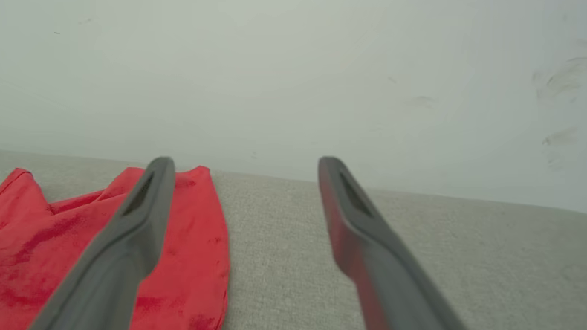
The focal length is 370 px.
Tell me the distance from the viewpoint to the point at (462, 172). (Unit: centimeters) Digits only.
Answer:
64.8
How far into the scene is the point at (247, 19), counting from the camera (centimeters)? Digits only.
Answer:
57.2
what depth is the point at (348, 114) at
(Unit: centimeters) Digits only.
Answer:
62.5
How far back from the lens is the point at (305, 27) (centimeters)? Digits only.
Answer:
57.0
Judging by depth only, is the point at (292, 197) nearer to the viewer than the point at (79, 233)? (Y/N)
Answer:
N.
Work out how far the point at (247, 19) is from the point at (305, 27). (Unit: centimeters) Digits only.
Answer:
9.3
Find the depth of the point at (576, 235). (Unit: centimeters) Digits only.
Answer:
40.8
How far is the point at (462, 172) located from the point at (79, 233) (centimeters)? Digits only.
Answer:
58.9
